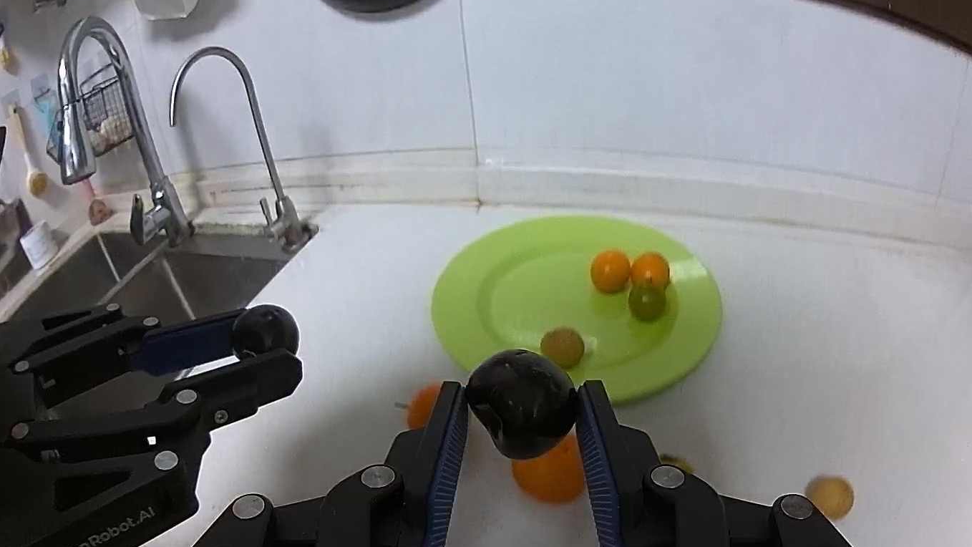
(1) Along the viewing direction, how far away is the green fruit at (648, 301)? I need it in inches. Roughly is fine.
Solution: The depth of the green fruit at (648, 301) is 12 inches.
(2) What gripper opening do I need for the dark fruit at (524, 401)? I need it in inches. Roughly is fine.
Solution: The breadth of the dark fruit at (524, 401) is about 1 inch.
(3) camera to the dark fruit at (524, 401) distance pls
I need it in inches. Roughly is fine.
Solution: From where the picture was taken, the dark fruit at (524, 401) is about 4 inches away.
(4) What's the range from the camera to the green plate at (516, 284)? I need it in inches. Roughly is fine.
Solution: Measured from the camera, the green plate at (516, 284) is 14 inches away.
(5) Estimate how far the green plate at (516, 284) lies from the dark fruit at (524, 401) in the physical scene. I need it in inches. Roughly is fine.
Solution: The dark fruit at (524, 401) and the green plate at (516, 284) are 10 inches apart.
